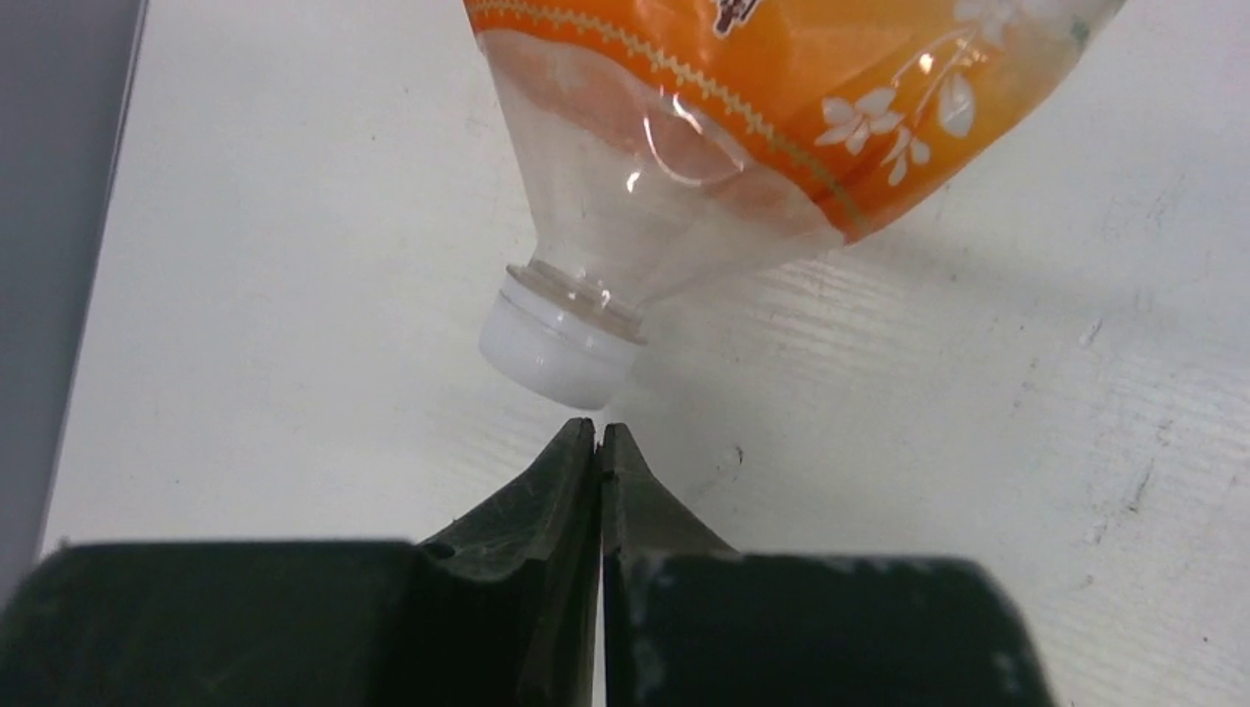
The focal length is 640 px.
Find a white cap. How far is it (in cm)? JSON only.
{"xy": [549, 349], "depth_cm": 11.8}
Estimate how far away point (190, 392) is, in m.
0.19
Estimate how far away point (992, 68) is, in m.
0.09
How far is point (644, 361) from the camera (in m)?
0.17
